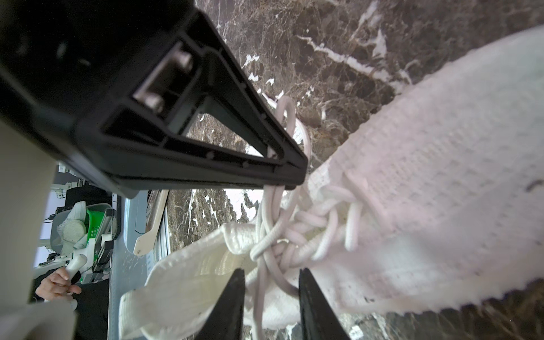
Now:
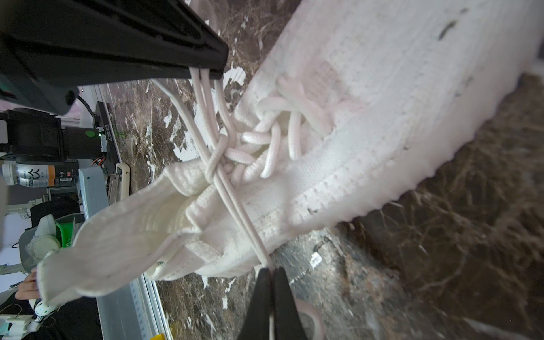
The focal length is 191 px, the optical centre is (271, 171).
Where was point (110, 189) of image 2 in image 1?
[150, 198]
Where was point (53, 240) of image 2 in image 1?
[80, 225]
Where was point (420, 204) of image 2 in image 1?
[481, 316]
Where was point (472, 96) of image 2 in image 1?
out of view
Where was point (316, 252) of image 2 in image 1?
[357, 326]
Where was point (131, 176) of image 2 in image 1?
[168, 190]
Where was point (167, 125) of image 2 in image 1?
hidden
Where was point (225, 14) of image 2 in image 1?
[286, 76]
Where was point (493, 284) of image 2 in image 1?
out of view
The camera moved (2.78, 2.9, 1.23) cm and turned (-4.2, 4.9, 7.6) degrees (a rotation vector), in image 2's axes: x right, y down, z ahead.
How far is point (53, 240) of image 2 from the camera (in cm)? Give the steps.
Match in image 1: (80, 225)
Lens distortion: small
Without the rotation = (80, 225) rotated by (4.2, -4.9, -7.6) degrees = (58, 242)
Shift in x = 58 - 53 = 5 px, too small to triangulate
Depth by eye ≈ 100.6 cm
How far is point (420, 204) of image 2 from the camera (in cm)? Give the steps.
Match in image 1: (481, 316)
Lens distortion: small, but non-square pixels can throw off triangulation
Depth by eye ≈ 8.9 cm
